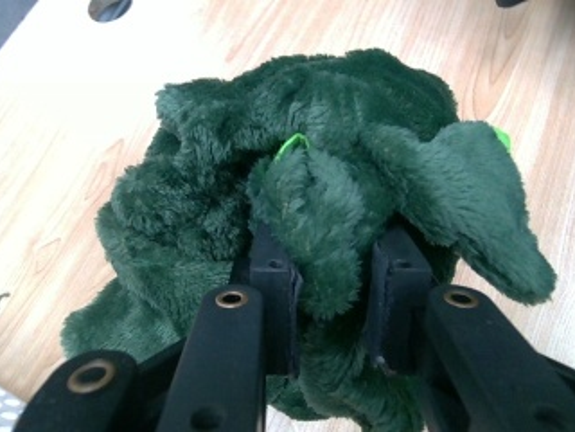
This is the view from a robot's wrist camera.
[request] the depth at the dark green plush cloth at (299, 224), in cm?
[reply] 8.4 cm
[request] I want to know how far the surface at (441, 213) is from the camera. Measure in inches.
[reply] 3.1 in
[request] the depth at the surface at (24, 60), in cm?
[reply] 38.9 cm
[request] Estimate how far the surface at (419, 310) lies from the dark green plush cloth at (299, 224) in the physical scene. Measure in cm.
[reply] 2.9 cm
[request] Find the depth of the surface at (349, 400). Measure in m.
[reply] 0.089 m
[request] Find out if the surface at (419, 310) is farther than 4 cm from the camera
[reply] yep
